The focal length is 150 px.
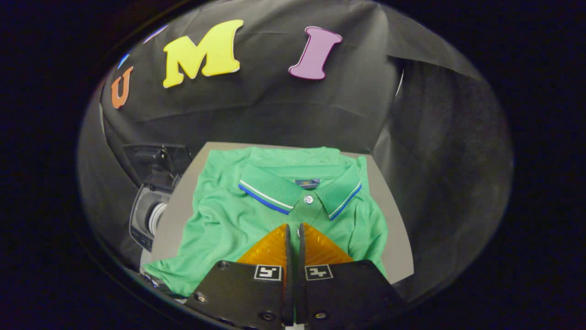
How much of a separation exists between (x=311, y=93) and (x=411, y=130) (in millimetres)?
410

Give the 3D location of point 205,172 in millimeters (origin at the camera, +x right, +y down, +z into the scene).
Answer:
(-147, 10, 205)

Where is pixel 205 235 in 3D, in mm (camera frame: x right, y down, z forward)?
(-103, 88, 124)

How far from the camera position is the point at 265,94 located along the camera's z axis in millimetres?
480

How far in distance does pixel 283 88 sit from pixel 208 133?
39.2 cm

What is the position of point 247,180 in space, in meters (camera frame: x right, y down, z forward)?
(-0.065, 0.021, 0.187)

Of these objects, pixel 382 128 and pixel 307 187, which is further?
pixel 382 128

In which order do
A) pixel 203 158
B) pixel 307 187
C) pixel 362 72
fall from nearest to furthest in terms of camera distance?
pixel 307 187, pixel 203 158, pixel 362 72

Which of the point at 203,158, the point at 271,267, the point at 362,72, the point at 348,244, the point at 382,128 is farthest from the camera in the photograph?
the point at 382,128

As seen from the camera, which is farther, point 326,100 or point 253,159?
point 326,100

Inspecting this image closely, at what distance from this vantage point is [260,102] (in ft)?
1.652

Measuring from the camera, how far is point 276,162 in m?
0.239

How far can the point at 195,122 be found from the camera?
0.505 meters

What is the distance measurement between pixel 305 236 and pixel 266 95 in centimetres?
54.1

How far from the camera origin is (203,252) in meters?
0.106

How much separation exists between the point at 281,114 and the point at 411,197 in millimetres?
631

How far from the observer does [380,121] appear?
21.18 inches

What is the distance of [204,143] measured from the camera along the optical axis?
0.593m

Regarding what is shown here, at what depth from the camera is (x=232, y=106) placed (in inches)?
19.40

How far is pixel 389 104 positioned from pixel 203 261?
0.741 meters

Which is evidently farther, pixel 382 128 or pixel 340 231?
pixel 382 128

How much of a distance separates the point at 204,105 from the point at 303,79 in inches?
16.06

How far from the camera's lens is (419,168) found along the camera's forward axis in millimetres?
387
